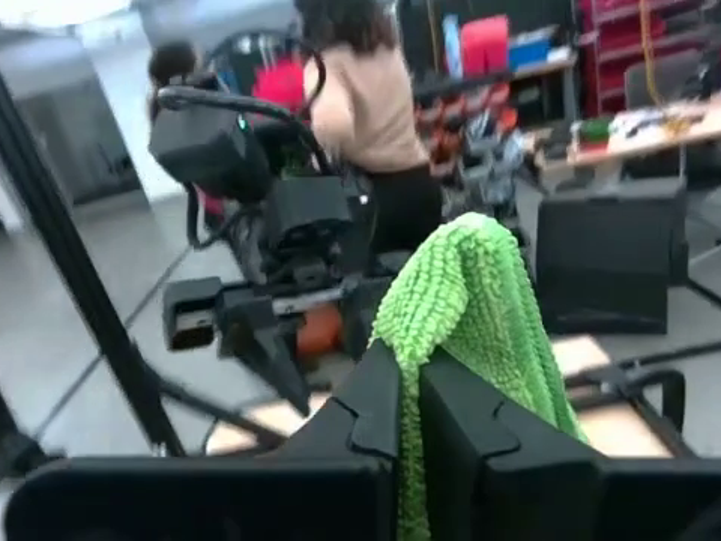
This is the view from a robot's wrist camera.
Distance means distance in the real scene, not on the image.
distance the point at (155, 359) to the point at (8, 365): 1279mm
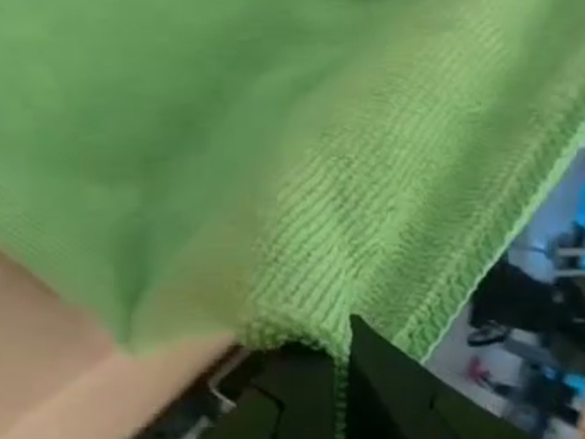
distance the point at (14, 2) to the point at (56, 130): 34mm
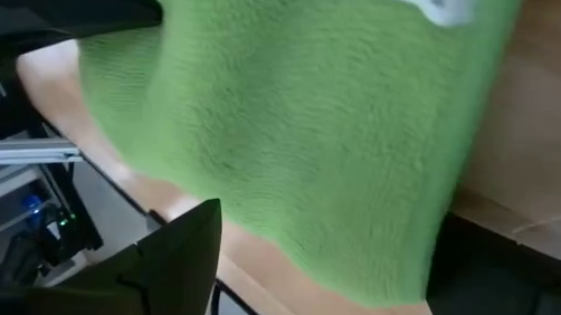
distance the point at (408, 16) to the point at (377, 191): 45mm
